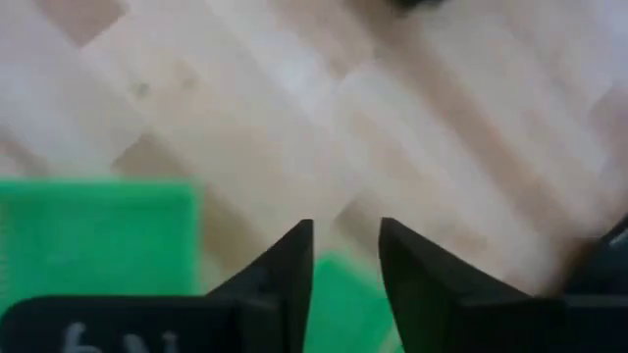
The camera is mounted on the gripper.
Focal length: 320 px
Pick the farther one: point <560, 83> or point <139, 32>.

Point <560, 83>

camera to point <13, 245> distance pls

21.5 centimeters

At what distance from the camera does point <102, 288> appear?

22.9 centimeters

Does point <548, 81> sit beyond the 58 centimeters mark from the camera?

No

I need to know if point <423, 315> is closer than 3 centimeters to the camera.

No

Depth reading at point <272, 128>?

26.0 centimeters

